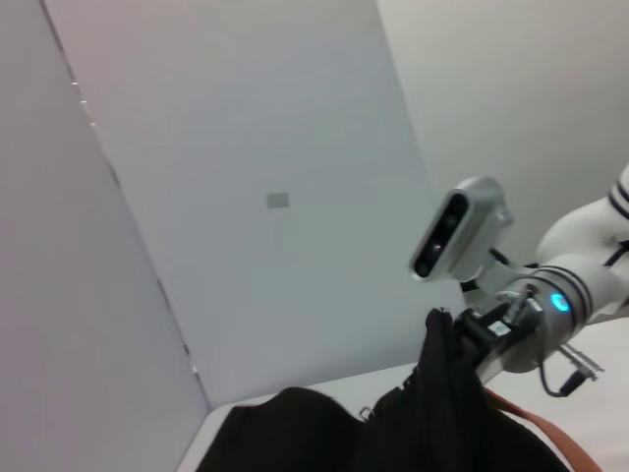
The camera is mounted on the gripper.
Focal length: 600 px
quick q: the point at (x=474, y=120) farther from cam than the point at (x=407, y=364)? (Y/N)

Y

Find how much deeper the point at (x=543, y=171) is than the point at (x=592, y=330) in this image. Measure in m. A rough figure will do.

1.4

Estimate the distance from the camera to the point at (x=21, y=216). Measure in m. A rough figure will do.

0.6

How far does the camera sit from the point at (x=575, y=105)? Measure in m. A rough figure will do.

2.1

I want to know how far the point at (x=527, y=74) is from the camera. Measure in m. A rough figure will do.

2.1

